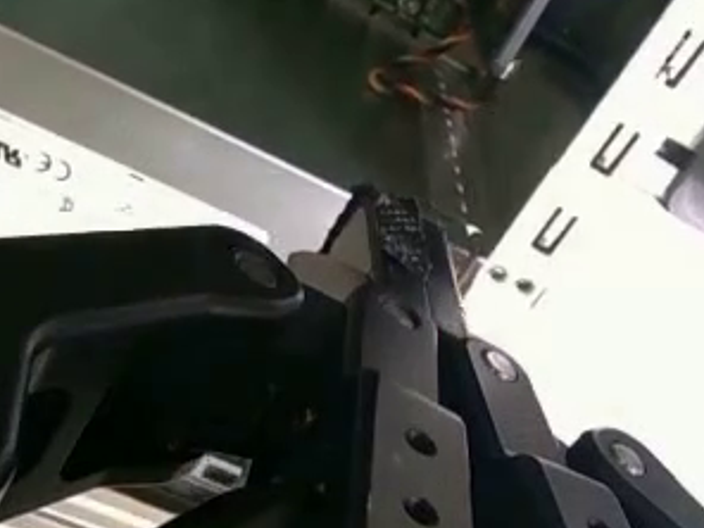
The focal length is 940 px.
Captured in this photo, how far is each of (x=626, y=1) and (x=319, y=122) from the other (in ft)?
0.28

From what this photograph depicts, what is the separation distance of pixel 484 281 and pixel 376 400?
0.12 metres

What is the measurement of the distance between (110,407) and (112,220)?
0.13 metres

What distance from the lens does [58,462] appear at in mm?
92

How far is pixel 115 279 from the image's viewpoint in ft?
0.31

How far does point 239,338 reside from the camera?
0.341 feet

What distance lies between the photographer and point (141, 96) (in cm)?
20.8

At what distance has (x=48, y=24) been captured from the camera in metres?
0.21

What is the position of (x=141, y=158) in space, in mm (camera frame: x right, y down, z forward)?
(-48, -24, 215)

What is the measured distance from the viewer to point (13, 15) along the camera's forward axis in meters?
0.21

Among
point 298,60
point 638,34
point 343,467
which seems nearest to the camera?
point 343,467

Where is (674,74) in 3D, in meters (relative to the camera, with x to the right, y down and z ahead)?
(0.064, -0.038, 0.187)

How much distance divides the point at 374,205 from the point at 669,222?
0.28 meters

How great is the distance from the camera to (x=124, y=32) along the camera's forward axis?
230 mm

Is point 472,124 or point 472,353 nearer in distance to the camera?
point 472,353

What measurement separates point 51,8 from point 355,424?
166 millimetres

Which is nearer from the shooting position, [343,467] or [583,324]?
[343,467]

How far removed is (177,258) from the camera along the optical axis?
0.341 ft

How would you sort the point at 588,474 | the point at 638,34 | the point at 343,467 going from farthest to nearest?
1. the point at 638,34
2. the point at 588,474
3. the point at 343,467

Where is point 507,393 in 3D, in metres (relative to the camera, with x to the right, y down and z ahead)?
(0.019, 0.016, 0.115)

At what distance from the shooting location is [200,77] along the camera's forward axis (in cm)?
23.1

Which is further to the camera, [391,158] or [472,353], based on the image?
[391,158]
